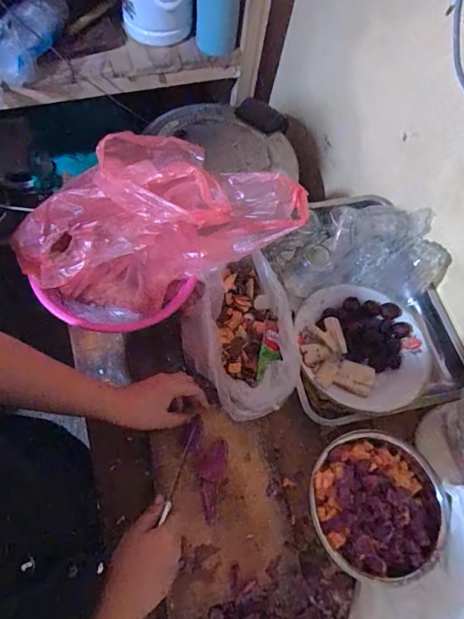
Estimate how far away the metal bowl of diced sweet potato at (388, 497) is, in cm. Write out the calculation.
Endpoints: (377, 431), (377, 583)
Real size: about 20.2 cm
Size in the image = 583 - 431 = 152 px
Focal length: about 400 px
Depth = focal length * real size / size in the image = 400 * 20.2 / 152 = 53.2 cm
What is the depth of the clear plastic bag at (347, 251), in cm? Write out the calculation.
Endpoints: (269, 262), (446, 249)
Real size: about 30.1 cm
Size in the image = sqrt((446 - 269)^2 + (262 - 249)^2) = 177 px
Depth = focal length * real size / size in the image = 400 * 30.1 / 177 = 68.0 cm
